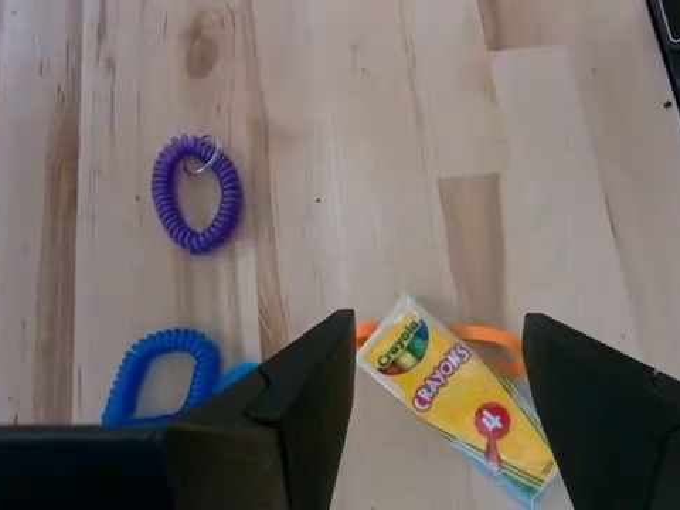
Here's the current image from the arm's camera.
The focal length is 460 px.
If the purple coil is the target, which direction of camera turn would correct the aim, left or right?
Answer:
left
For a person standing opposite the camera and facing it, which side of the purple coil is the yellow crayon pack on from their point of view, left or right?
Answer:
left
